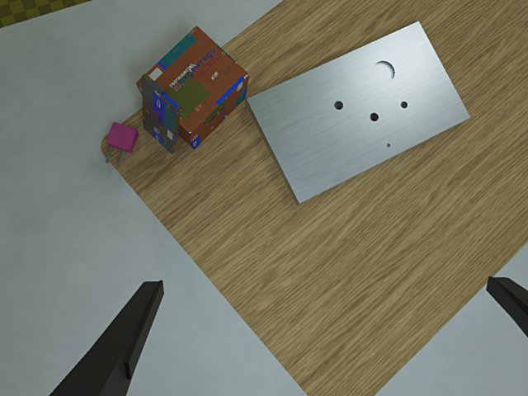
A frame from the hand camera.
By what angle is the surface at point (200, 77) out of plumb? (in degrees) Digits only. 90
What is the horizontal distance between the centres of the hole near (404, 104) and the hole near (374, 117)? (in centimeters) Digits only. 3.7
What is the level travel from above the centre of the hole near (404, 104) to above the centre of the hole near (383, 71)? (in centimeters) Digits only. 4.3
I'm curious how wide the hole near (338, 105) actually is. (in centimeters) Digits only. 1.0
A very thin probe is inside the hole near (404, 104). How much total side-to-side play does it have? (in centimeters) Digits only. 0.8
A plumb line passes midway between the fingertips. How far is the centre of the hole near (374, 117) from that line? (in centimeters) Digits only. 20.1
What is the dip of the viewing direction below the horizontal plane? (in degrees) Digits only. 81
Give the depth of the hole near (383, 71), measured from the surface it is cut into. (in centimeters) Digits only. 0.4
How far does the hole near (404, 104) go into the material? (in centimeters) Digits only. 1.0
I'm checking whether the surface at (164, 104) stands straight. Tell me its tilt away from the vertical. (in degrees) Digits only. 14
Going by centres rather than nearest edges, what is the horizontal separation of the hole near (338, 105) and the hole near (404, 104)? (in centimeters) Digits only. 7.3
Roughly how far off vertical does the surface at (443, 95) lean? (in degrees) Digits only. 90
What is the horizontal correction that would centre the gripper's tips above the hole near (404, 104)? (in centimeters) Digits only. 23.6
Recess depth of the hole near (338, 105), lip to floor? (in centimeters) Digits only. 1.5
